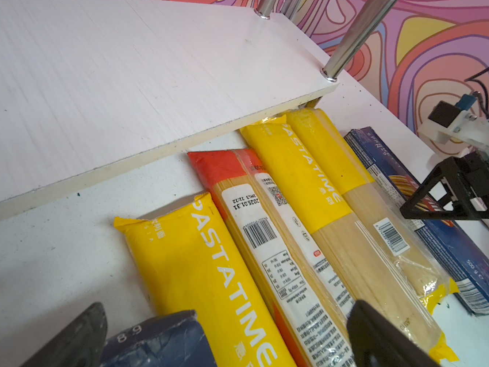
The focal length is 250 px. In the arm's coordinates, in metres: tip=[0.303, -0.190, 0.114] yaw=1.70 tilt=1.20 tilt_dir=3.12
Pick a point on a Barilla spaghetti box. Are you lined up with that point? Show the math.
Barilla spaghetti box: at (484, 286)
Going straight down, the gripper lands at: (196, 337)
Offset right in the picture ≈ 0.354 m
Offset up in the picture ≈ 0.068 m
Picture right, in the arm's axes = (cos(yaw), sin(yaw)) = (cos(1.70), sin(1.70)) = (-0.129, 0.992)
Picture up, in the arm's axes = (-sin(yaw), cos(yaw)) = (-0.992, -0.129)
Move = offset right × picture right + offset up × picture up = 0.354 × (-0.129, 0.992) + 0.068 × (-0.992, -0.129) = (-0.113, 0.342) m
Target = tip + move = (0.303, -0.190) + (-0.113, 0.342) = (0.190, 0.152) m
Distance to move = √((-0.113)² + 0.342²) = 0.360 m
Lined up (within 0.02 m)? 0.360 ≥ 0.02, so no
